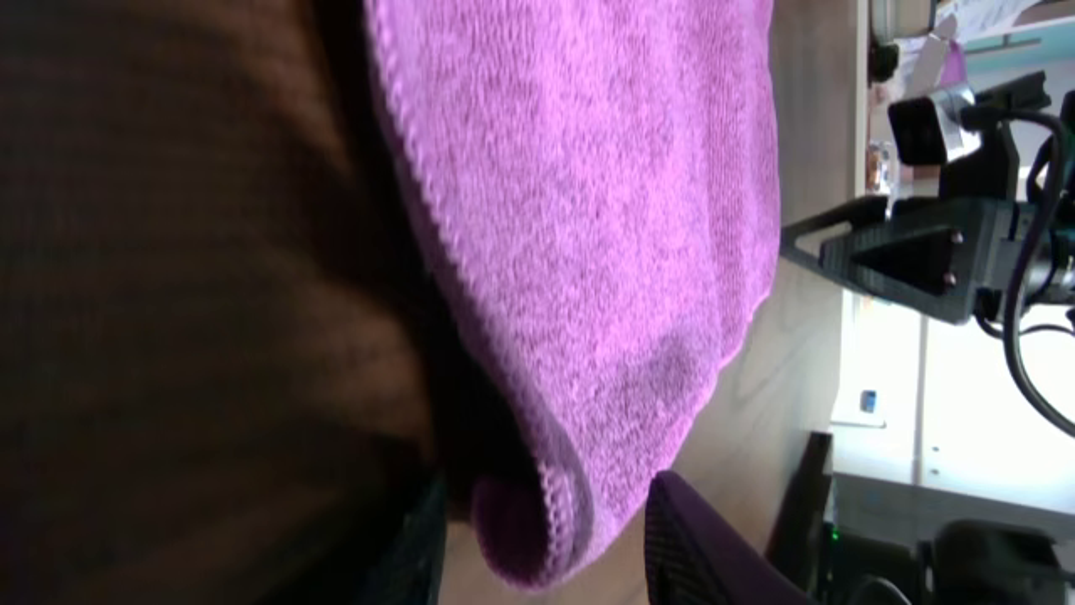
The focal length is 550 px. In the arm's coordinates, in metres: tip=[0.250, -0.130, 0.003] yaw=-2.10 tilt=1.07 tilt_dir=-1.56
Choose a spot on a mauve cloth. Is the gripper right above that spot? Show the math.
Mauve cloth: pixel (580, 118)
Spot straight below the gripper: (532, 495)
Offset right in the picture ≈ 0.039 m
Offset up in the picture ≈ 0.081 m
Picture right, in the arm's axes = (cos(yaw), sin(yaw)) = (cos(-2.10), sin(-2.10)) = (-0.505, -0.863)
Picture up, in the arm's axes = (-sin(yaw), cos(yaw)) = (0.863, -0.505)
Move = offset right * picture right + offset up * picture up = 0.039 * (-0.505, -0.863) + 0.081 * (0.863, -0.505) = (0.050, -0.075) m
New position = tip + move = (0.250, -0.130) + (0.050, -0.075) = (0.300, -0.205) m
Distance to move = sqrt(0.050^2 + (-0.075)^2) = 0.090 m
Lined up (within 0.02 m)? 0.090 >= 0.02, so no
